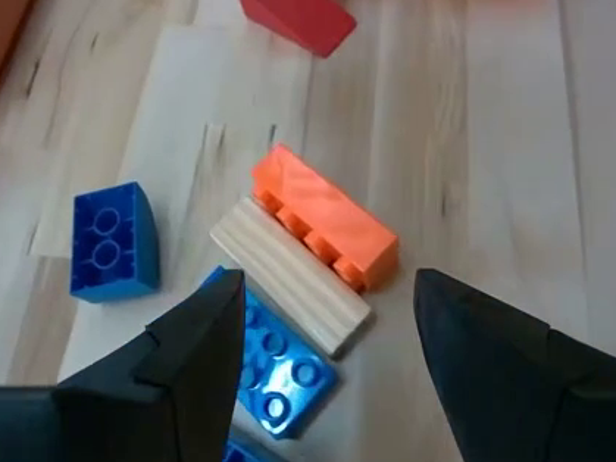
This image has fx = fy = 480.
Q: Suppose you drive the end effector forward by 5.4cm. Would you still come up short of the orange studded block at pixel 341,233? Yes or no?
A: yes
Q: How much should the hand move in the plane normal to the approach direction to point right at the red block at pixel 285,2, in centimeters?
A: left: 1.0cm, up: 7.4cm
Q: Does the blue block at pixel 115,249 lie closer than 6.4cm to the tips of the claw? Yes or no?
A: no
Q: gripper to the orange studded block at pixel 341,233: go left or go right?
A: right
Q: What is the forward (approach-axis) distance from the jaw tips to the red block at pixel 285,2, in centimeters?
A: about 18.4cm
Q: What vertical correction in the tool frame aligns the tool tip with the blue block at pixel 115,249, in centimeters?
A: down: 3.4cm
